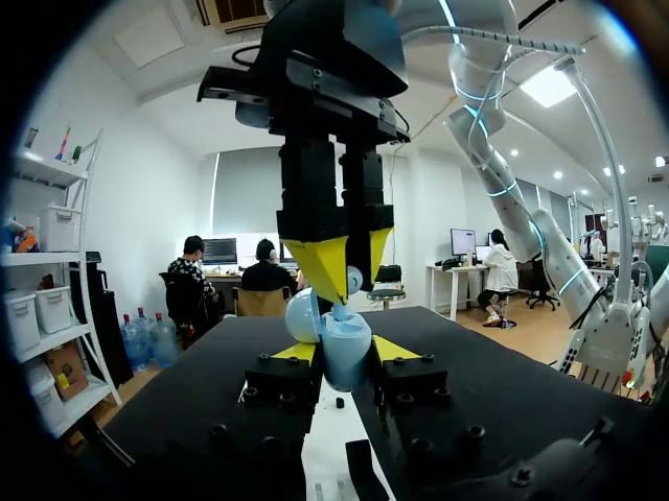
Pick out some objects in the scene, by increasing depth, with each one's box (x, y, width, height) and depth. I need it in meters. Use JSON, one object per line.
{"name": "office chair", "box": [232, 287, 59, 30], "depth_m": 1.507}
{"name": "office chair", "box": [159, 272, 52, 78], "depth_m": 1.563}
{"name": "round stool", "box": [367, 289, 40, 21], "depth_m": 1.887}
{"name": "office chair", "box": [367, 265, 40, 45], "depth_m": 2.071}
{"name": "white desk", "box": [426, 265, 62, 56], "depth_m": 2.268}
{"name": "computer monitor", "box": [203, 238, 34, 27], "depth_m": 2.458}
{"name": "computer monitor", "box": [451, 229, 25, 27], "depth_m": 2.609}
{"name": "computer monitor", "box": [475, 246, 17, 15], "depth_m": 2.650}

